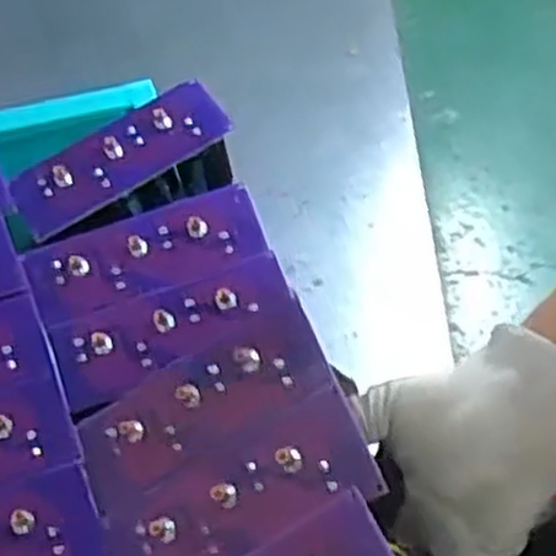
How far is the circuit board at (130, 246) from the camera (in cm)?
51.3
